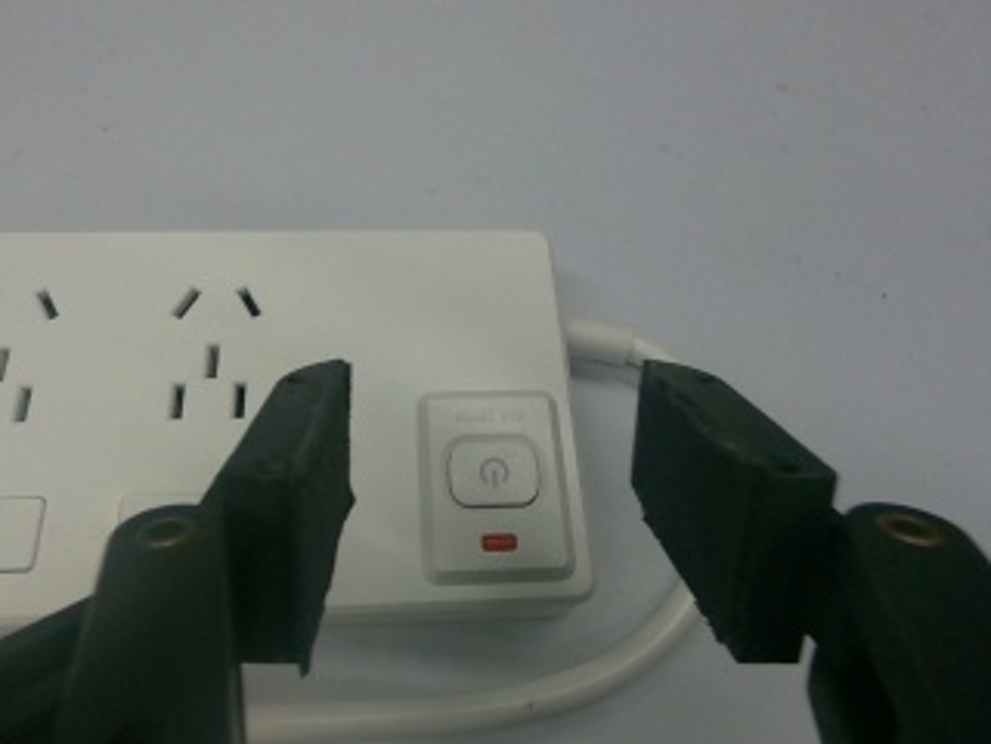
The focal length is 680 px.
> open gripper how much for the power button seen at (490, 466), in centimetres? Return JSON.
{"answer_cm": 1.8}
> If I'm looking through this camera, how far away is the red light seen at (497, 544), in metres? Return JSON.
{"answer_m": 0.131}
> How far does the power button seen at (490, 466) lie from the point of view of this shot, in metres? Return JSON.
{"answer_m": 0.137}
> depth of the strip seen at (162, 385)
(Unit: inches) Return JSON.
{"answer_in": 5.6}
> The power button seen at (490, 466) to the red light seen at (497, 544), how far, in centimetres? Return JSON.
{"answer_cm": 1.5}
